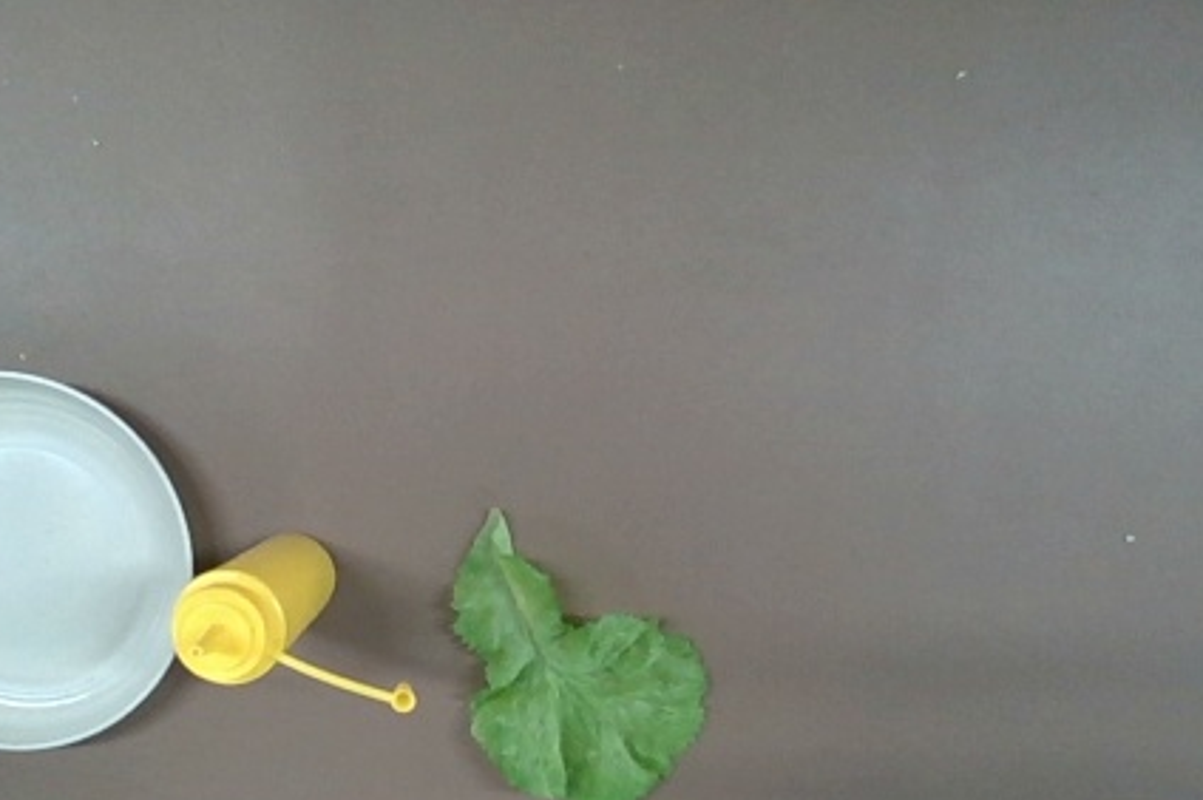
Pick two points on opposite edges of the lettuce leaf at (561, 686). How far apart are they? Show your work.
True size ≈ 14.5 cm
Endpoints: (451, 612), (677, 764)
Apparent size = √((677 − 451)² + (764 − 612)²) = 272 px
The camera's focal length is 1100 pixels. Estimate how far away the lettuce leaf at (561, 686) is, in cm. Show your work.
Depth = focal length × true size / apparent size = 1100 × 14.5 / 272 = 58.6 cm
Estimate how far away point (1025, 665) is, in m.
0.575
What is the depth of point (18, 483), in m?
0.578
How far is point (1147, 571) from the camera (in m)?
0.565
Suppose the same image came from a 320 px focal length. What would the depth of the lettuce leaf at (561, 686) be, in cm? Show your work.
Depth = focal length × true size / apparent size = 320 × 14.5 / 272 = 17.1 cm
